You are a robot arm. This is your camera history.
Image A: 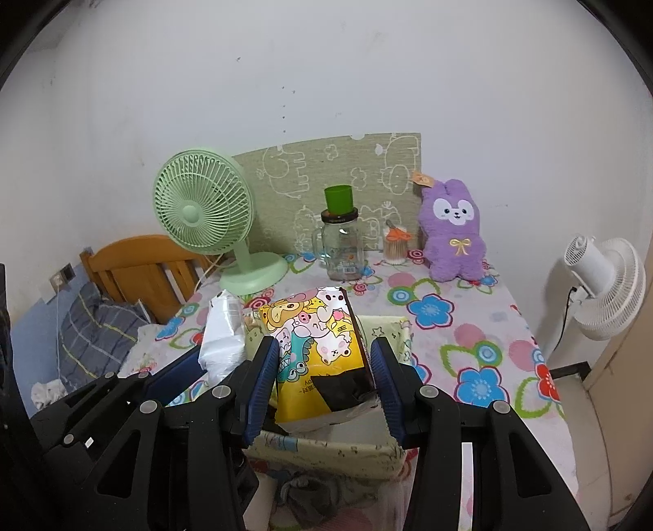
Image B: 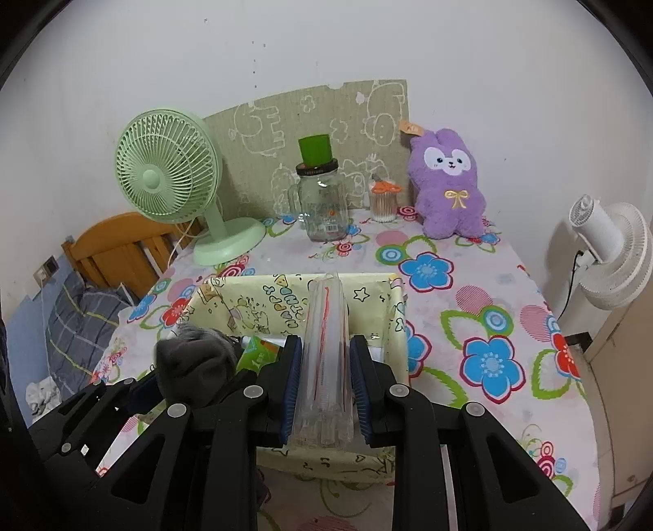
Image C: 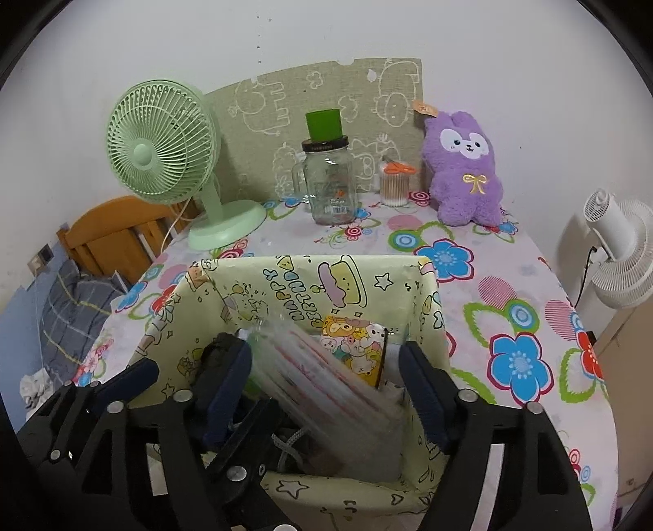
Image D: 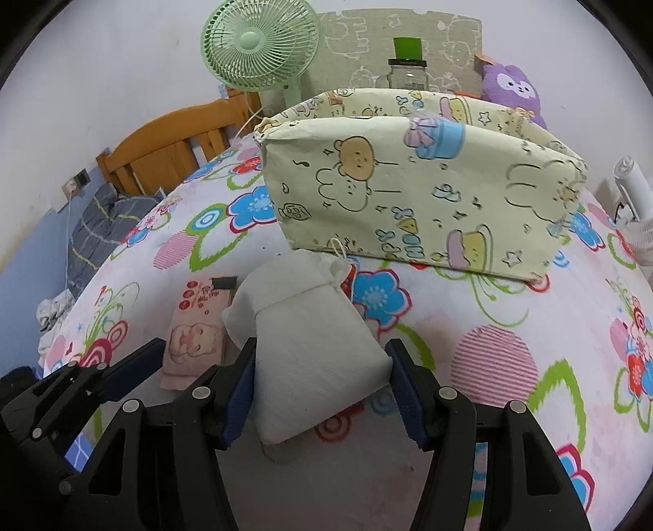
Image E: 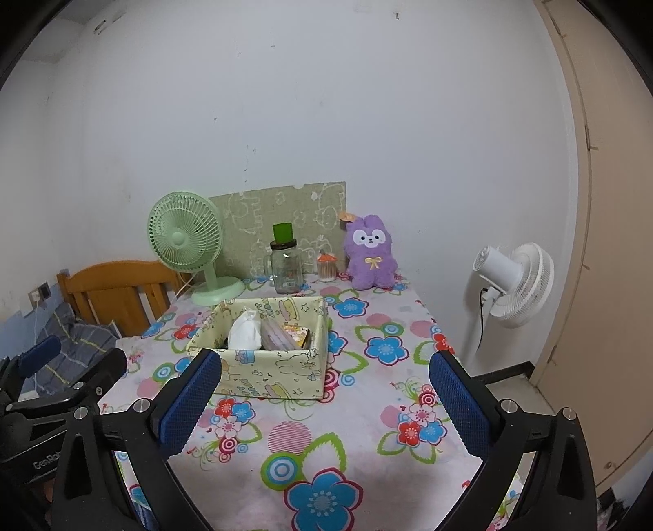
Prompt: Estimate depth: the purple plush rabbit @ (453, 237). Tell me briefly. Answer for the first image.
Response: Approximately 43.6 centimeters.

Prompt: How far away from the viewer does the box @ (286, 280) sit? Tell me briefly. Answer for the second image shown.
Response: 22.6 centimeters from the camera.

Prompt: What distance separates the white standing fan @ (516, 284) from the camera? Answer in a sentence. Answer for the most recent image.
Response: It's roughly 60.3 centimeters from the lens.

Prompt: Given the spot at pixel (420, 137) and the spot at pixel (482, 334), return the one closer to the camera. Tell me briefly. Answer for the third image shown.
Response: Going with the spot at pixel (482, 334).

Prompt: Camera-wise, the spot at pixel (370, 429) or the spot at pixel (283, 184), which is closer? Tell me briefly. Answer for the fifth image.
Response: Should be the spot at pixel (370, 429).

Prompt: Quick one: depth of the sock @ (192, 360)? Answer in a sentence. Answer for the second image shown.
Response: It's roughly 10.8 centimeters from the lens.

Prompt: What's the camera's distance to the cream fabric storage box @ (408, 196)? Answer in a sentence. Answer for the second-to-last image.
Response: I'd say 12.2 centimeters.

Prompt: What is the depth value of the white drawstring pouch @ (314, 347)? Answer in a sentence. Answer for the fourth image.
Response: It's 10.2 centimeters away.

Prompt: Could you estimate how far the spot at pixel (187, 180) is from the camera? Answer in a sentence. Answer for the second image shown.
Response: Its depth is about 32.4 centimeters.

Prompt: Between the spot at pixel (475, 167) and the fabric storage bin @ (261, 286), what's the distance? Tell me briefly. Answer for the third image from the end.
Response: Straight line: 36.2 centimeters.

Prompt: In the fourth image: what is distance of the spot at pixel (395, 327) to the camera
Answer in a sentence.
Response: I'd say 13.8 centimeters.

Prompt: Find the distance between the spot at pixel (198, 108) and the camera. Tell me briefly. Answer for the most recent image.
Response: Depth: 59.2 centimeters.

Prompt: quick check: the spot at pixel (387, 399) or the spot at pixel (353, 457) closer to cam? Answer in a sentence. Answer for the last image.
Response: I'd say the spot at pixel (353, 457).

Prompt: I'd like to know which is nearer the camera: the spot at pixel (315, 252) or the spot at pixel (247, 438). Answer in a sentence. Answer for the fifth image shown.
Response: I'd say the spot at pixel (247, 438).

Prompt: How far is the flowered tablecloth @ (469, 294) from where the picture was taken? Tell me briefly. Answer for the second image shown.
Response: 29.5 centimeters, roughly.

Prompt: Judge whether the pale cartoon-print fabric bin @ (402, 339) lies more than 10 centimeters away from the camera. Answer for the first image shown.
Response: yes

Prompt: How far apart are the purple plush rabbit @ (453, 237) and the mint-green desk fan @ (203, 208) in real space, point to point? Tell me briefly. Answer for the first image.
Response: 46.1 centimeters or so.

